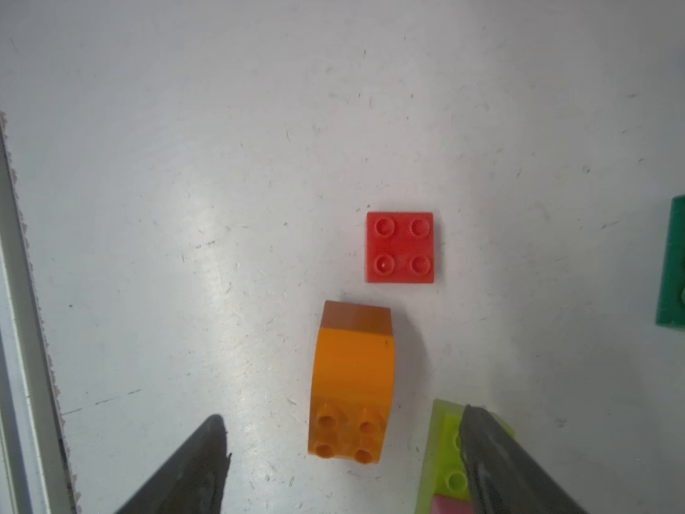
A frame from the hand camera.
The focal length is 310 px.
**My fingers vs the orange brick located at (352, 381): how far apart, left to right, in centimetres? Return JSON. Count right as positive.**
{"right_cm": 0.6}

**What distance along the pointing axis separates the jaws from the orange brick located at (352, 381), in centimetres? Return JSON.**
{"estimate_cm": 2.5}

